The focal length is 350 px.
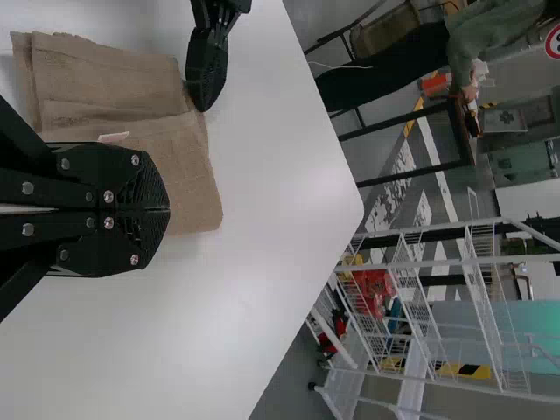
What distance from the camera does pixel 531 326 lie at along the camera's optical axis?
6.834ft

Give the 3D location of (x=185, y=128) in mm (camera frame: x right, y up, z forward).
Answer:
(-113, 92, 395)

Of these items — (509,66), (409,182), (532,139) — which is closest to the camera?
(409,182)

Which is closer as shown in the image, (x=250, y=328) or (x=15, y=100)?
(x=15, y=100)

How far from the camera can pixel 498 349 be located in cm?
146.6

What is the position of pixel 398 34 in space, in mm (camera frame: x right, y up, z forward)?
(787, 1196, 2353)

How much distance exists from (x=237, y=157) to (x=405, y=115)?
4.741 feet

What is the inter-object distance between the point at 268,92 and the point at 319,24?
2.599 metres

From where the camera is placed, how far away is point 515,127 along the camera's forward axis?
1.845m

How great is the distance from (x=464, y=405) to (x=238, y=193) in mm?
1978

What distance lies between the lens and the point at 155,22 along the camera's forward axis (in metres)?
0.450

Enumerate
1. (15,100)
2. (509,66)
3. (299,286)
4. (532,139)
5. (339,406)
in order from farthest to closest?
(532,139) > (509,66) > (339,406) > (299,286) > (15,100)

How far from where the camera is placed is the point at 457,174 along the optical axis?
642.2 centimetres

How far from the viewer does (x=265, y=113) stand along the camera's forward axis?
1.994 ft

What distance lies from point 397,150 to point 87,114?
382.1 cm

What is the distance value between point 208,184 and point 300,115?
1.153 ft

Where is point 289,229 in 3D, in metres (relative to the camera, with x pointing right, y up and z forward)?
(0.009, -0.038, 0.604)

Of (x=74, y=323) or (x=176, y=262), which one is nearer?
(x=74, y=323)

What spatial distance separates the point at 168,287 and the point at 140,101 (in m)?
0.218

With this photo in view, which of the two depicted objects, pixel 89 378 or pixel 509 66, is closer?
pixel 89 378

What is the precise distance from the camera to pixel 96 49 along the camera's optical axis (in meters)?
0.355

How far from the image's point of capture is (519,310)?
2191 mm

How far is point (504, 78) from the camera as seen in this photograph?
22.393ft
